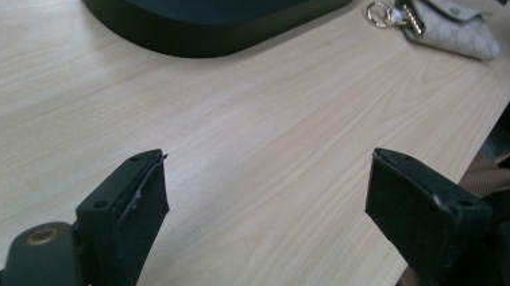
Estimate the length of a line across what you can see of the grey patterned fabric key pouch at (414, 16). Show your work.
Actual span ≈ 13.4 cm
Edge pixels: (370, 4), (492, 38)
Span in pixels = √((492 - 370)² + (38 - 4)²) = 127 px
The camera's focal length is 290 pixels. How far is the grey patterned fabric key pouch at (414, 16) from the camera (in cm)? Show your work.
Depth = focal length × actual span / span in pixels = 290 × 13.4 / 127 = 30.6 cm
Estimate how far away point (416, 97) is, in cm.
25.3
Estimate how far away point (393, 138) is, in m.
0.220
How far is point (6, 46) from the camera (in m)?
0.165
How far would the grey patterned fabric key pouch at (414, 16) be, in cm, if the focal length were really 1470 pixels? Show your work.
Depth = focal length × actual span / span in pixels = 1470 × 13.4 / 127 = 155.1 cm
